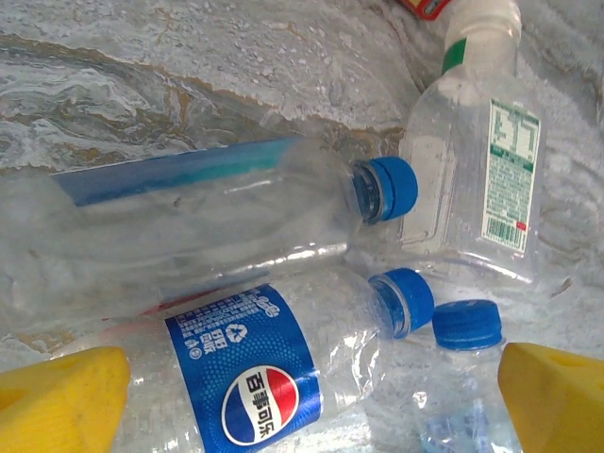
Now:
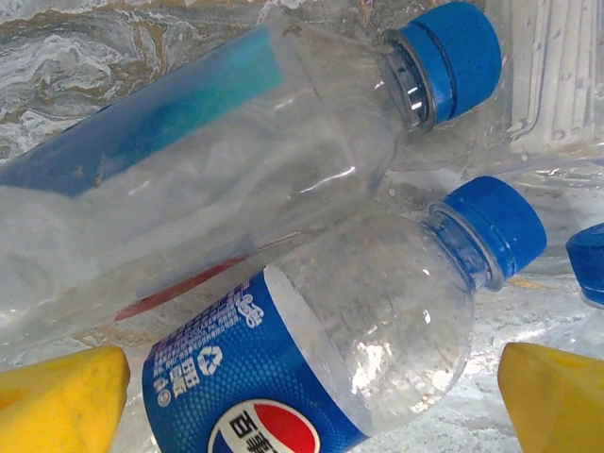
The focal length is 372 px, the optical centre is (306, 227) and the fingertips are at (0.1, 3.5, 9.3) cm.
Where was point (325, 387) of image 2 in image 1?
[315, 367]
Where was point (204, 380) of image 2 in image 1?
[231, 345]
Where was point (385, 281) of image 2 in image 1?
[351, 311]
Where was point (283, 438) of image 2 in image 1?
[278, 398]
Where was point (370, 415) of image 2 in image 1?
[335, 395]
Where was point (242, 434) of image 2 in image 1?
[252, 389]
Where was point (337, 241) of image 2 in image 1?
[321, 278]
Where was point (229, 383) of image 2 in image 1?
[251, 351]
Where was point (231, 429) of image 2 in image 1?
[246, 384]
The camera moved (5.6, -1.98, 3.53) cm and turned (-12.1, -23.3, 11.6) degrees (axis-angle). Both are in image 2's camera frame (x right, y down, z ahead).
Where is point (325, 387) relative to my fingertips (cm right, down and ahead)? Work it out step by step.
Match in image 1: (315, 367)
Lens distortion: small
Corrected for the turn = (315, 367) rotated by (12.1, 23.3, -11.6) degrees = (494, 272)
Shift in x = 494 − 325 = 169 px
Pixels from centre = 494 − 306 = 188 px
Depth = (focal length × move right − pixels from centre × move ahead) ÷ shift = (372 × 5.6 − 188 × 3.53) ÷ 169 = (2083.2 − 663.64) ÷ 169 = 1419.56 ÷ 169 = 8.4 cm
Right of the camera = (x − centre x) × depth ÷ focal length = (325 − 306) × 8.4 ÷ 372 = 0.4 cm
Down from the camera = (y − centre y) × depth ÷ focal length = (387 − 227) × 8.4 ÷ 372 = 3.6 cm
From the fingertips = (right, down, depth) − fingertips = (0.4, 3.6, 8.4) − (0.1, 3.5, 9.3) = (0.3, 0.1, -0.9) cm
Between the fingers? yes
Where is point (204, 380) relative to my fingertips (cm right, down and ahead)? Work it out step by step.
Match in image 1: (231, 345)
Lens distortion: small
Corrected for the turn = (231, 345) rotated by (12.1, 23.3, -11.6) degrees = (401, 260)
Shift in x = 401 − 204 = 197 px
Pixels from centre = 401 − 306 = 95 px
Depth = (focal length × move right − pixels from centre × move ahead) ÷ shift = (372 × 5.6 − 95 × 3.53) ÷ 197 = (2083.2 − 335.35) ÷ 197 = 1747.85 ÷ 197 = 8.9 cm
Right of the camera = (x − centre x) × depth ÷ focal length = (204 − 306) × 8.9 ÷ 372 = -2.4 cm
Down from the camera = (y − centre y) × depth ÷ focal length = (380 − 227) × 8.9 ÷ 372 = 3.7 cm
From the fingertips = (right, down, depth) − fingertips = (-2.4, 3.7, 8.9) − (0.1, 3.5, 9.3) = (-2.5, 0.2, -0.4) cm
Between the fingers? maybe
